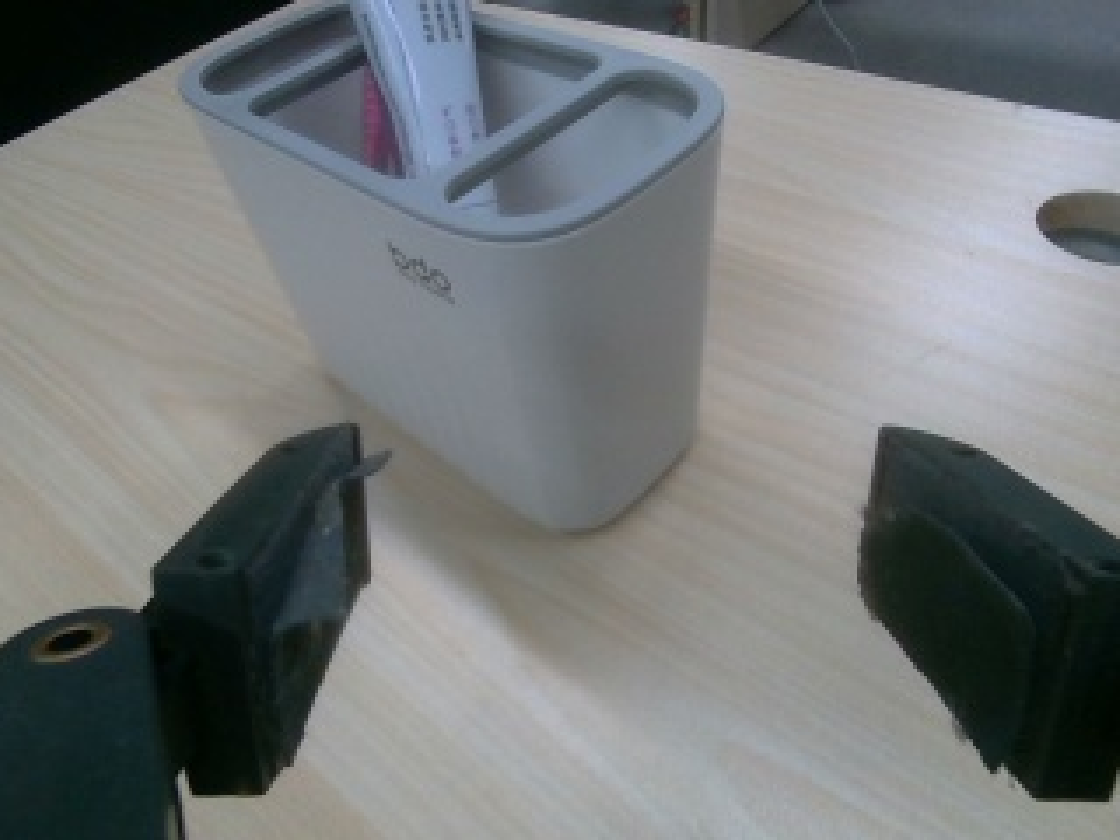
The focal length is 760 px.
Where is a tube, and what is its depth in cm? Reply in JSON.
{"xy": [418, 78], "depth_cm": 20.2}
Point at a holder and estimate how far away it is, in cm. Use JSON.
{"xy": [488, 264], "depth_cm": 15.3}
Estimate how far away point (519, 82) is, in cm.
21.7
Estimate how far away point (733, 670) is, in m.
0.201
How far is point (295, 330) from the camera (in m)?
0.314
